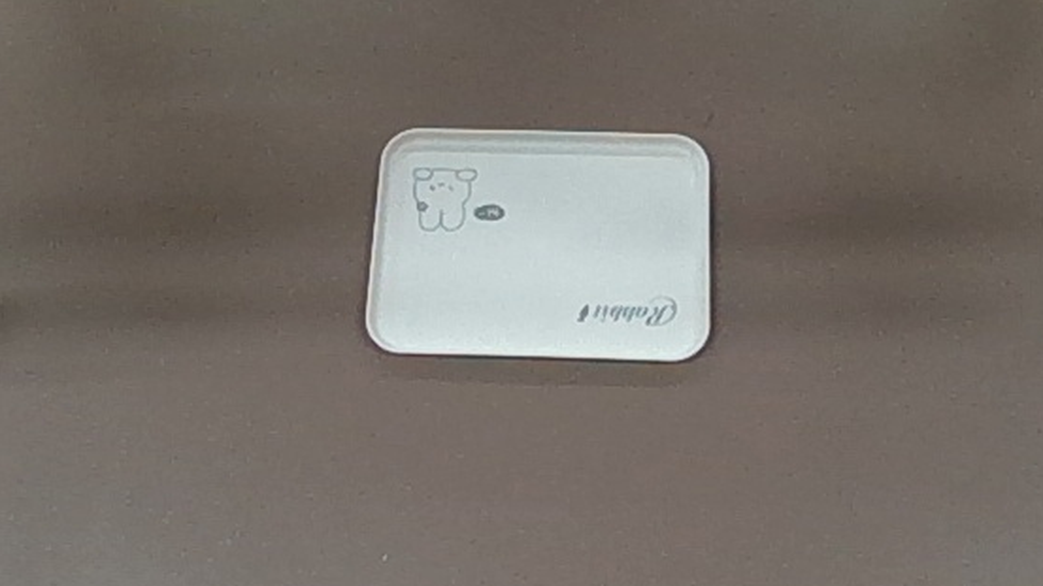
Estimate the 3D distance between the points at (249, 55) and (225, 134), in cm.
8.8
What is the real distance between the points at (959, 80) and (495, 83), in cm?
44.4
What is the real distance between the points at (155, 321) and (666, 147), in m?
0.495
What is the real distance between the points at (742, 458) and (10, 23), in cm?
82.7
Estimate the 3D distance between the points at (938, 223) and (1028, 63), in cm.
20.1
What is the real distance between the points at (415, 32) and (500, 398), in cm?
38.2
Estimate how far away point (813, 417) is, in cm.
107.7
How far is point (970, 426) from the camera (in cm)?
107.3
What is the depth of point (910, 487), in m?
1.052
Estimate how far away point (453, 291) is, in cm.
112.1
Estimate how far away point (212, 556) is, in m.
1.047
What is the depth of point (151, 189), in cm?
117.0
